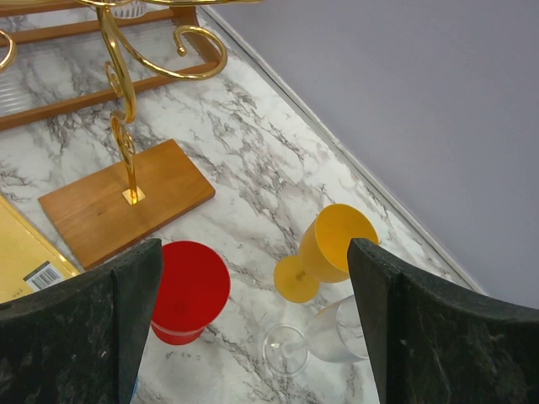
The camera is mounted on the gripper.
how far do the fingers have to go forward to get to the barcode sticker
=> 11.0 cm
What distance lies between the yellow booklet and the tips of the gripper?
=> 38.9 cm
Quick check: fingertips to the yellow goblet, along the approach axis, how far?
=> 10.3 cm
